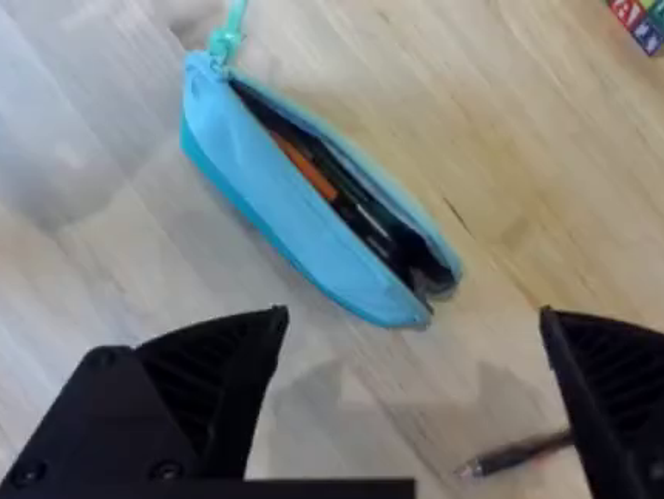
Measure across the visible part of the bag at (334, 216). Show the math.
True size ≈ 22.3 cm
Opposite edges: (194, 53), (427, 325)
Size in pixels = √((427 - 194)² + (325 - 53)²) = 358 px
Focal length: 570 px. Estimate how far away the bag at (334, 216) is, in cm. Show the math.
Depth = focal length × true size / size in pixels = 570 × 22.3 / 358 = 35.5 cm
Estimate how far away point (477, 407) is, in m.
0.413
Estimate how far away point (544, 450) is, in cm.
40.6
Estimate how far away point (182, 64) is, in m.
0.433
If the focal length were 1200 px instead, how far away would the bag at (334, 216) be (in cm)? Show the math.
Depth = focal length × true size / size in pixels = 1200 × 22.3 / 358 = 74.7 cm
